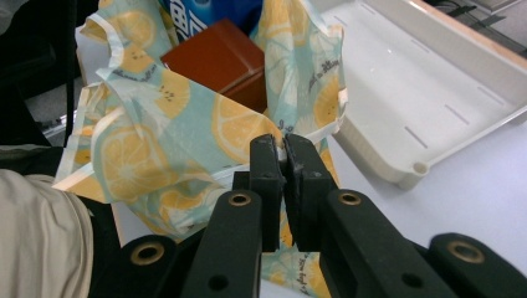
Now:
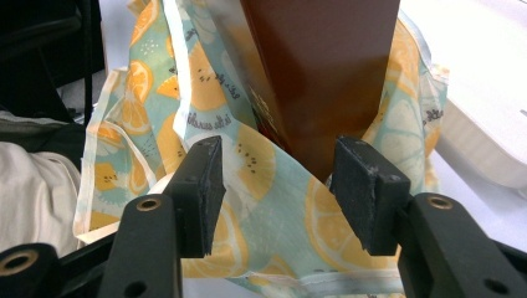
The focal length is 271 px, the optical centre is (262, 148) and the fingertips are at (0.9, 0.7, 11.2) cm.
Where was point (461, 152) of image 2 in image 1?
[364, 158]
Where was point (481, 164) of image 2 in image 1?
[375, 167]
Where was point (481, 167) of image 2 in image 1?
[375, 168]
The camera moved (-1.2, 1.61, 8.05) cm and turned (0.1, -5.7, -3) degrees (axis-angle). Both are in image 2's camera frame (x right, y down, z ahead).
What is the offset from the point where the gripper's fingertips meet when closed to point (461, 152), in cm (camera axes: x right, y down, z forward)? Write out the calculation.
Match in image 1: (364, 158)
Lens distortion: small
With the camera's turn undone = (364, 158) rotated by (-0.1, 5.7, 3) degrees = (395, 165)
Parallax in x = 395 - 461 = -66 px
Pixels from centre = 395 - 262 = 133 px
Depth = (focal length * move right - pixels from centre * move ahead) / parallax = (271 * (-1.2) - 133 * 8.05) / (-66) = (-325.2 - 1070.65) / (-66) = -1395.85 / (-66) = 21.1 cm
Right of the camera = (x - centre x) * depth / focal length = (461 - 262) * 21.1 / 271 = 15.5 cm
Down from the camera = (y - centre y) * depth / focal length = (152 - 148) * 21.1 / 271 = 0.3 cm
Offset = (right, down, depth) - fingertips = (15.5, 0.3, 21.1) - (0.9, 0.7, 11.2) = (14.6, -0.4, 9.9) cm
Would the fingertips close on that exact spot? no
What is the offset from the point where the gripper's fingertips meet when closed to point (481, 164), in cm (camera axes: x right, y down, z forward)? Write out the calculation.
Match in image 1: (375, 167)
Lens distortion: small
With the camera's turn undone = (375, 167) rotated by (-0.1, 5.7, 3) degrees = (407, 175)
Parallax in x = 407 - 481 = -74 px
Pixels from centre = 407 - 262 = 145 px
Depth = (focal length * move right - pixels from centre * move ahead) / parallax = (271 * (-1.2) - 145 * 8.05) / (-74) = (-325.2 - 1167.25) / (-74) = -1492.45 / (-74) = 20.2 cm
Right of the camera ≈ 16.5 cm
Down from the camera ≈ 1.2 cm
Offset = (right, down, depth) - fingertips = (16.5, 1.2, 20.2) - (0.9, 0.7, 11.2) = (15.6, 0.5, 9.0) cm
Would the fingertips close on that exact spot? no
